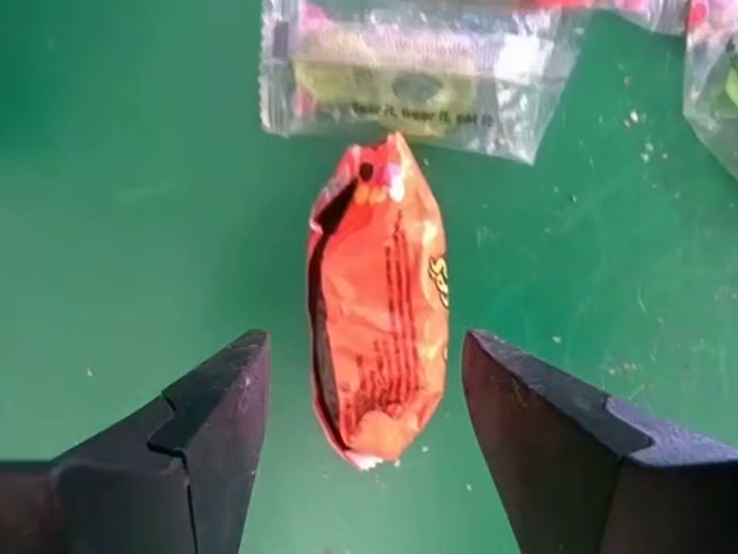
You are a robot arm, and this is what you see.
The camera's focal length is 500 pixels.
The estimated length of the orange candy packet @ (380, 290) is 0.078 meters.
